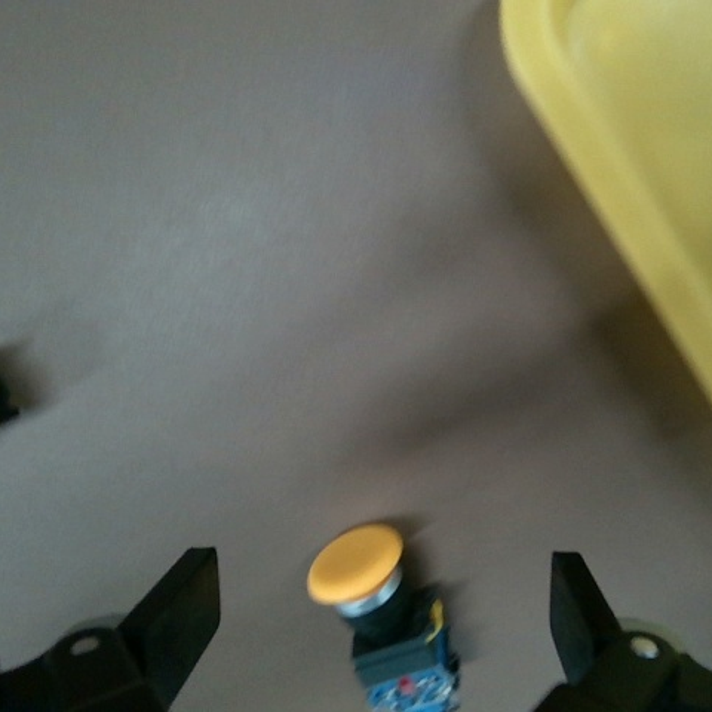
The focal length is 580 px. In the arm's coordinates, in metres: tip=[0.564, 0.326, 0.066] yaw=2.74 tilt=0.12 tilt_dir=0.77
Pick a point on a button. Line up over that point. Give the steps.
Button: pixel (374, 588)
Where the gripper would land: (409, 465)
Offset right in the picture: about -0.013 m
Offset up in the picture: about -0.039 m
Picture right, in the arm's axes = (cos(yaw), sin(yaw)) = (cos(2.74), sin(2.74)) = (-0.920, 0.391)
Picture up, in the arm's axes = (-sin(yaw), cos(yaw)) = (-0.391, -0.920)
Move = offset right * picture right + offset up * picture up = -0.013 * (-0.920, 0.391) + (-0.039) * (-0.391, -0.920) = (0.027, 0.031) m
Goal = tip + move = (0.564, 0.326) + (0.027, 0.031) = (0.591, 0.357) m
Length of the move = sqrt(0.027^2 + 0.031^2) = 0.041 m
Already lined up (within 0.02 m)? 0.041 >= 0.02, so no
